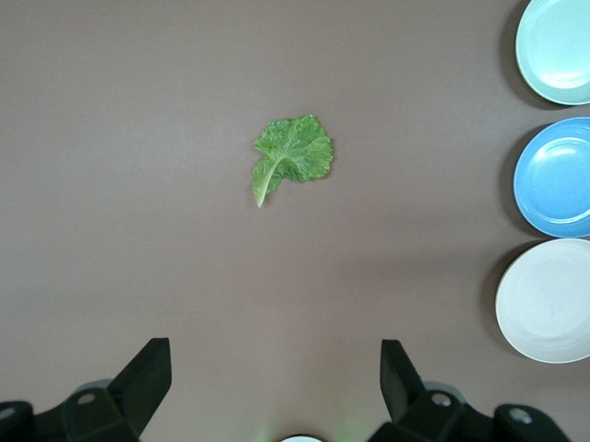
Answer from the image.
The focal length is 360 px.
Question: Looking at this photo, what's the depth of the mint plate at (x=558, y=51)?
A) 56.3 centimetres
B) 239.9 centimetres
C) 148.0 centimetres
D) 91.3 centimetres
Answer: A) 56.3 centimetres

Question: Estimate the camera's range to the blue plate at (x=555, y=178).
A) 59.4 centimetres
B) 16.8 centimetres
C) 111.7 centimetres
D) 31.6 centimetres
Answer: A) 59.4 centimetres

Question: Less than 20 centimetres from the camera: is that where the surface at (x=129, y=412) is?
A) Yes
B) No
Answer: A) Yes

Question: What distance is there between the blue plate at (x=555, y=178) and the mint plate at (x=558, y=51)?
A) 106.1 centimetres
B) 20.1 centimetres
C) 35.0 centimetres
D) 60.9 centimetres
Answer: B) 20.1 centimetres

